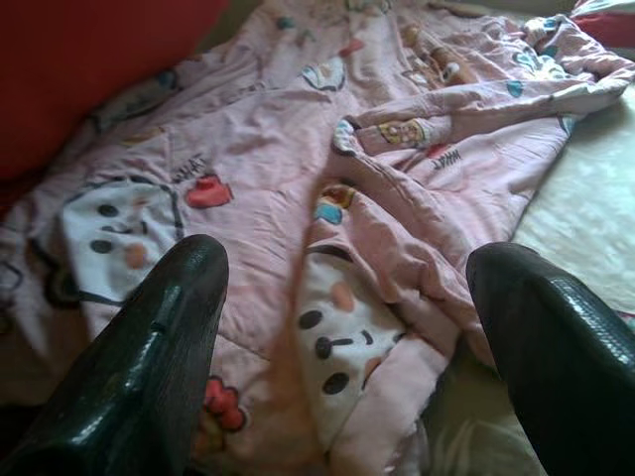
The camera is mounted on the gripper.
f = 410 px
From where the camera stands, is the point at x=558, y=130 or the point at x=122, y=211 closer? The closer one is the point at x=122, y=211.
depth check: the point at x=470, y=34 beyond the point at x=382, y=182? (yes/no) Yes.
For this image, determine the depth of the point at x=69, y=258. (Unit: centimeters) Looks like 43.0 centimetres.
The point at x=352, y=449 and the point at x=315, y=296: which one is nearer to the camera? Should be the point at x=352, y=449.
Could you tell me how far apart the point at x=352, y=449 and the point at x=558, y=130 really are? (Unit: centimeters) approx 67.1 centimetres
